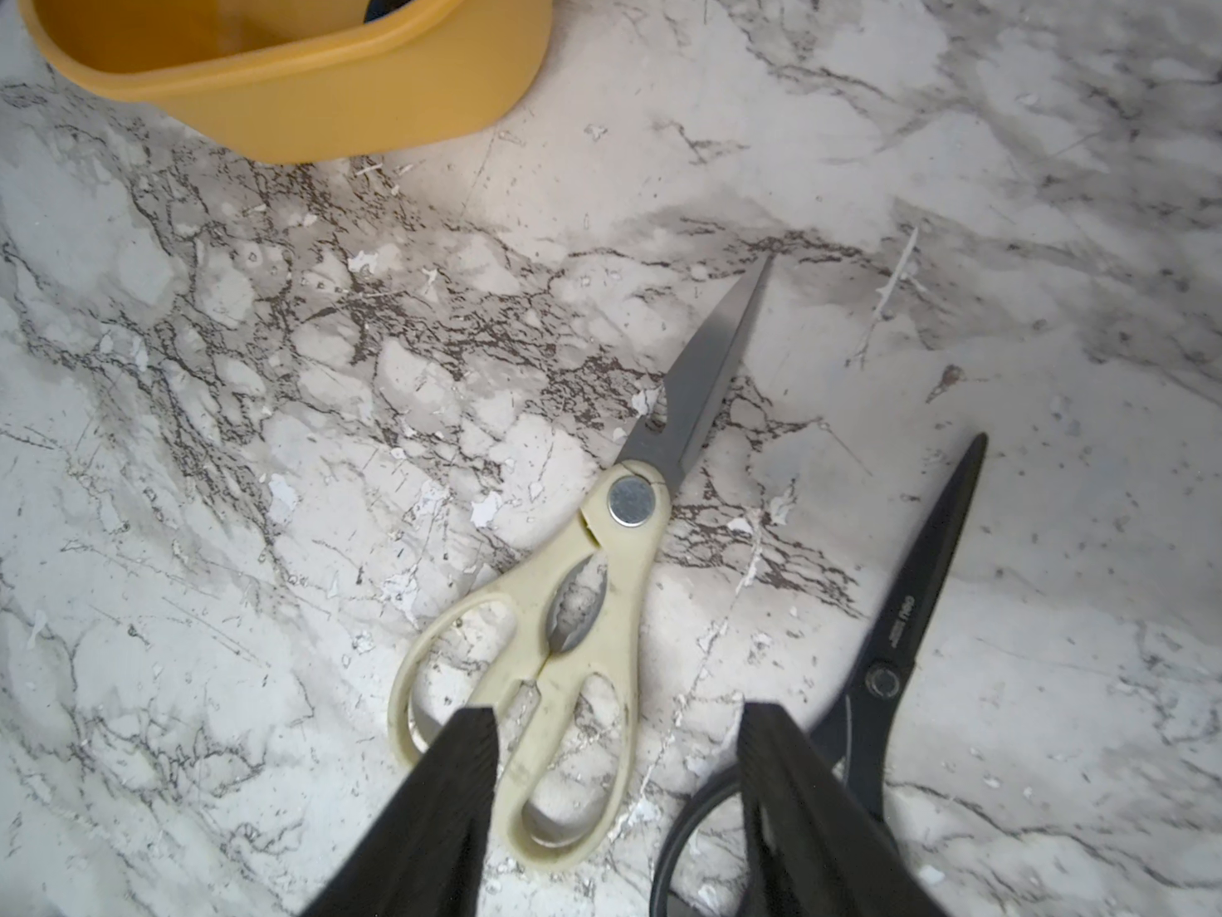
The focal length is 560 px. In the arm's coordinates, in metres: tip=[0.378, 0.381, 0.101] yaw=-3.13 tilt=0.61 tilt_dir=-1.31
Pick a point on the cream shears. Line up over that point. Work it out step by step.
Cream shears: at (576, 587)
Going straight down, the gripper lands at: (643, 637)
Error right in the image ≈ -0.022 m
Error up in the image ≈ 0.012 m
Image right, in the arm's axes = (cos(yaw), sin(yaw)) = (cos(-3.13), sin(-3.13)) = (-1.000, -0.012)
Image up, in the arm's axes = (-sin(yaw), cos(yaw)) = (0.012, -1.000)
Move = error right × image right + error up × image up = -0.022 × (-1.000, -0.012) + 0.012 × (0.012, -1.000) = (0.022, -0.012) m
Target = tip + move = (0.378, 0.381) + (0.022, -0.012) = (0.400, 0.369) m
Length of the move = √(0.022² + (-0.012)²) = 0.025 m
Lined up to begin with (within 0.02 m)? 0.025 ≥ 0.02, so no
